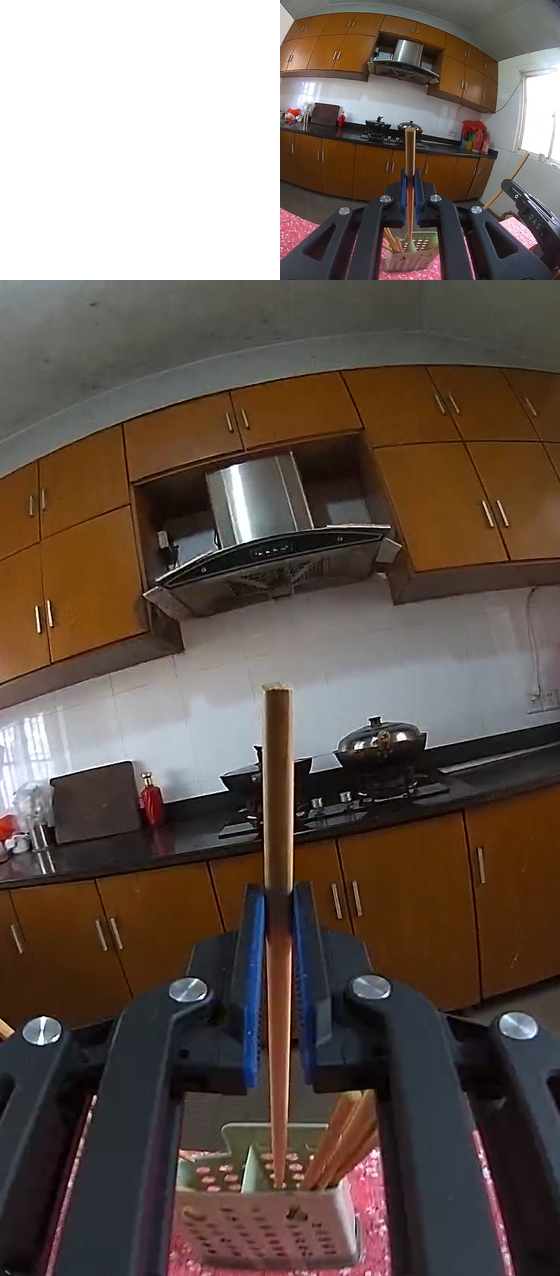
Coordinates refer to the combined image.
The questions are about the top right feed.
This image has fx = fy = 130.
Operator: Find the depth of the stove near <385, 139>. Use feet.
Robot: 4.6ft
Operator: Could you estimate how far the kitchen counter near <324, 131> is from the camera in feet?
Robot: 3.9ft
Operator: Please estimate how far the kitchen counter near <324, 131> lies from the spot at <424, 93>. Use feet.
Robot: 4.8ft
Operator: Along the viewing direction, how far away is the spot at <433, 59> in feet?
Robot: 5.9ft
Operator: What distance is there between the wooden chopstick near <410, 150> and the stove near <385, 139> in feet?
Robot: 4.5ft
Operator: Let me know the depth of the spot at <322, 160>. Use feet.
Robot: 3.6ft
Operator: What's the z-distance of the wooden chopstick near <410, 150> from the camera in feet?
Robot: 0.3ft
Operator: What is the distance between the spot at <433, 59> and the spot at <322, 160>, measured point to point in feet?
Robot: 6.8ft
